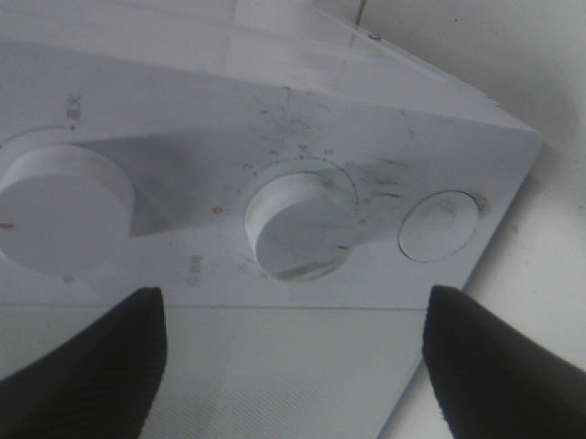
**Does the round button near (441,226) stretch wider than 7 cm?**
no

